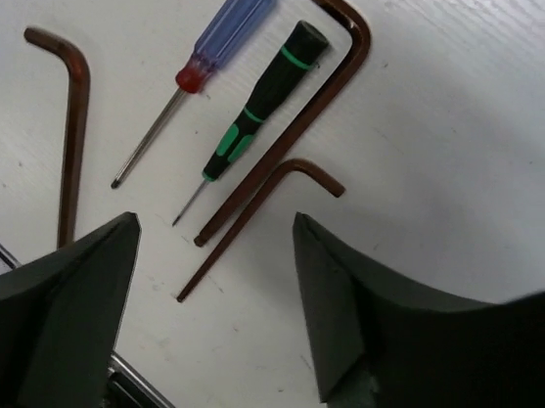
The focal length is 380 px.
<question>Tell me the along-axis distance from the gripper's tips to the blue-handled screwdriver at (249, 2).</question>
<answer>8.9 centimeters</answer>
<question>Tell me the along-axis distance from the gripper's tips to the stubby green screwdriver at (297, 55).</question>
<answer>6.7 centimeters</answer>
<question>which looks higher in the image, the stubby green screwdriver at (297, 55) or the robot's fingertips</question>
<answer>the stubby green screwdriver at (297, 55)</answer>
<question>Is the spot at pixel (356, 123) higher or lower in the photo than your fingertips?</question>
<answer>higher</answer>
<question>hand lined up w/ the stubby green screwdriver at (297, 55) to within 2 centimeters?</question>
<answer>no</answer>
